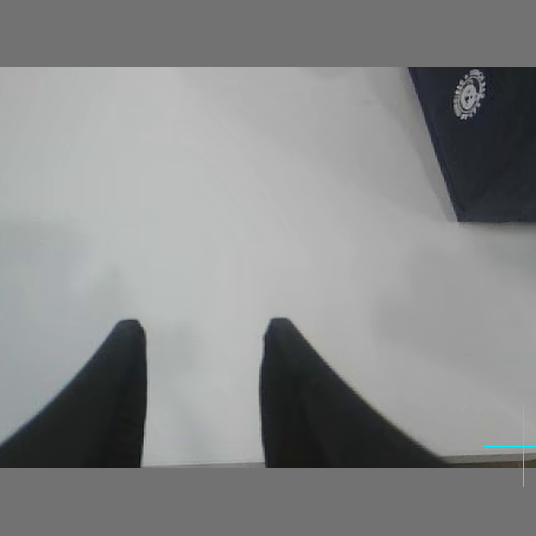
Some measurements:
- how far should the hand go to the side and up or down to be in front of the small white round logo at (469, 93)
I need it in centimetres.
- You'd go 16.4 cm to the right and 1.4 cm up.
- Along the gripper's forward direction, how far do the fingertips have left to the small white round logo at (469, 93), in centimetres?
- Estimated 25.7 cm.
